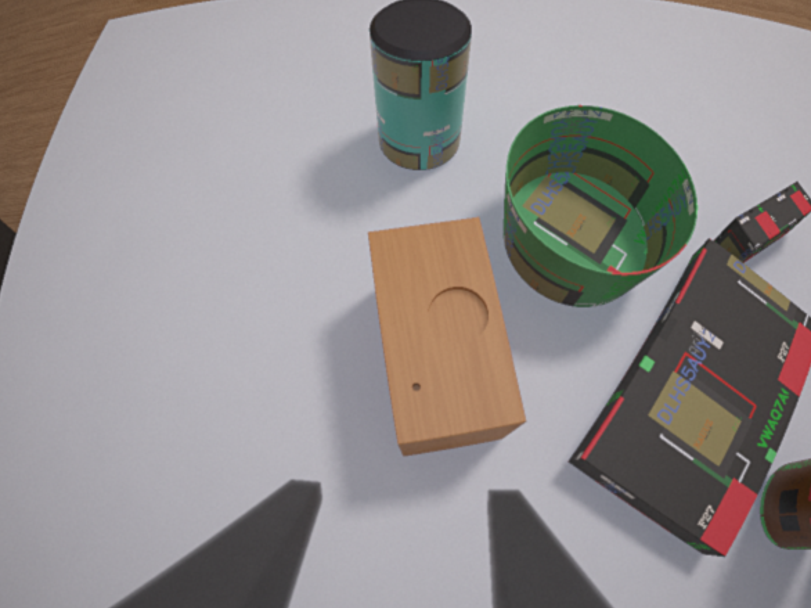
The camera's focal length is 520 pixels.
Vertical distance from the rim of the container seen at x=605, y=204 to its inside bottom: 69 millimetres
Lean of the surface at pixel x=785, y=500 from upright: 0°
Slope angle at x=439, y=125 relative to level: 90°
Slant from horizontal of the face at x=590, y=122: 84°
